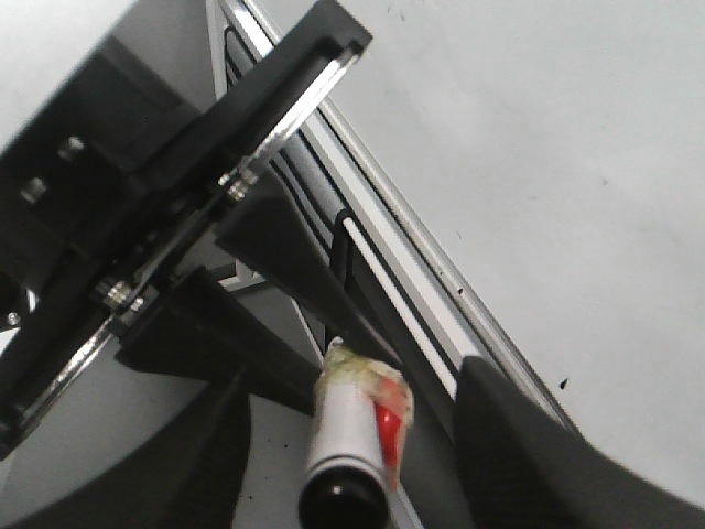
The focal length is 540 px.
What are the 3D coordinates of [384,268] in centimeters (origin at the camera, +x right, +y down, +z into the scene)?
(2.6, 1.4, 48.7)

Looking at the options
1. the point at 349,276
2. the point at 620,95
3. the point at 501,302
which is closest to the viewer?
the point at 620,95

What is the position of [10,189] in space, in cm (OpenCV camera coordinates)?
(-7.8, -1.4, 12.3)

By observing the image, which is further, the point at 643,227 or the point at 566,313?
the point at 566,313

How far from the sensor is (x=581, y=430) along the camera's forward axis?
11.41 inches

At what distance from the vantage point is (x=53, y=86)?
0.079 meters

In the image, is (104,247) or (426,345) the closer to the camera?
(104,247)

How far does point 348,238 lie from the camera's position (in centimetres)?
55.3

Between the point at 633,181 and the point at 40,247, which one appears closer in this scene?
the point at 40,247

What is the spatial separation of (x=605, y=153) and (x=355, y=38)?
132mm

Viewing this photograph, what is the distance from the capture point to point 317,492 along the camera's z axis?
3.42 inches

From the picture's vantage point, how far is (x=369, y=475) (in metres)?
0.088

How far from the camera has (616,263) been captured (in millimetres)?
236

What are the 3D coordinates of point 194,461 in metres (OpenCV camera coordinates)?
(-0.022, 0.029, 0.075)

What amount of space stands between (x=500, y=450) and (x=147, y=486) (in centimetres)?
5.2

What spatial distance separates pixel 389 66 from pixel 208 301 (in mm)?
267

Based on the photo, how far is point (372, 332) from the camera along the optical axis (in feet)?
0.524

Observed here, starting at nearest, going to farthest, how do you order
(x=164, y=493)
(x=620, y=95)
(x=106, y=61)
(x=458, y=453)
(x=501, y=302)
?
(x=164, y=493) < (x=458, y=453) < (x=106, y=61) < (x=620, y=95) < (x=501, y=302)

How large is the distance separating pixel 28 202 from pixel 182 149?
0.036 meters

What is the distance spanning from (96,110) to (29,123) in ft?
0.155

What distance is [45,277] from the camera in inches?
5.26

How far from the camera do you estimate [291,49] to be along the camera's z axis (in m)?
0.145

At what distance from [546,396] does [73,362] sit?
25.0 cm
